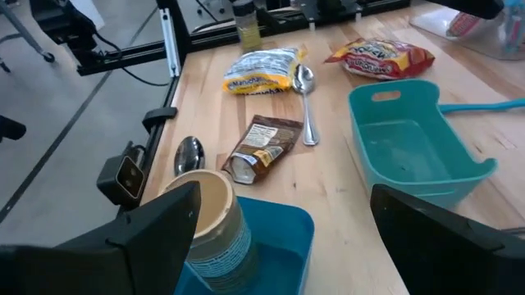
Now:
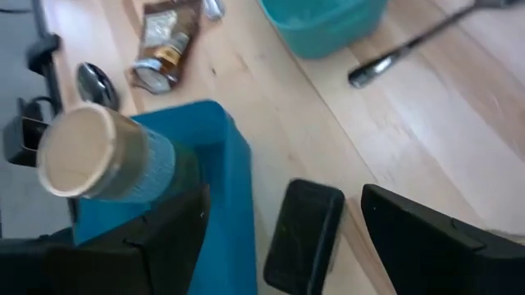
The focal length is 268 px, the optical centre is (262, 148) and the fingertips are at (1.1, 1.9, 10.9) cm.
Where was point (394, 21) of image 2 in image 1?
[472, 208]
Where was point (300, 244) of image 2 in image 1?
out of view
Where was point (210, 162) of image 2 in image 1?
[265, 265]
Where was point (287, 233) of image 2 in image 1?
out of view
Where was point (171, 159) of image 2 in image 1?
[247, 245]
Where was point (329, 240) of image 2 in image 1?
out of view
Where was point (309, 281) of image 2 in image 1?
out of view
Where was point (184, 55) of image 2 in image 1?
[273, 162]
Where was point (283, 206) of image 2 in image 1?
out of view
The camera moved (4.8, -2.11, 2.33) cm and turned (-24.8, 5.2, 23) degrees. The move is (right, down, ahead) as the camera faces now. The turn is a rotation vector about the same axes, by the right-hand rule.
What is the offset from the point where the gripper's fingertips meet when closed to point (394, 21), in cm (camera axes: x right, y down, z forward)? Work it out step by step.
Same point in image 1: (472, 208)
Lens distortion: small
With the camera's turn undone = (472, 208) rotated by (24.8, -5.2, -23) degrees = (431, 10)
Shift in x = 431 - 394 = 37 px
Pixels from centre = 431 - 262 = 169 px
Depth = (focal length * move right - pixels from centre * move ahead) / shift = (268 * 4.8 - 169 * 2.33) / 37 = (1286.4 - 393.77) / 37 = 892.63 / 37 = 24.1 cm
Right of the camera ≈ 12.1 cm
Down from the camera ≈ -11.7 cm
Offset = (right, down, depth) - fingertips = (12.1, -11.7, 24.1) - (1.1, 1.9, 10.9) = (11.0, -13.6, 13.2) cm
Would closing now pinch that exact spot? no
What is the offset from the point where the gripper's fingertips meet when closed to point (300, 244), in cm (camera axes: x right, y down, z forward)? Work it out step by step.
Same point in image 1: out of view, so can't triangulate
Depth by eye ≈ 13.4 cm
Right of the camera = (x - centre x) * depth / focal length = (300 - 262) * 13.4 / 268 = 1.9 cm
Down from the camera = (y - centre y) * depth / focal length = (244 - 148) * 13.4 / 268 = 4.8 cm
Offset = (right, down, depth) - fingertips = (1.9, 4.8, 13.4) - (1.1, 1.9, 10.9) = (0.8, 2.9, 2.5) cm
Would closing now pinch that exact spot? no
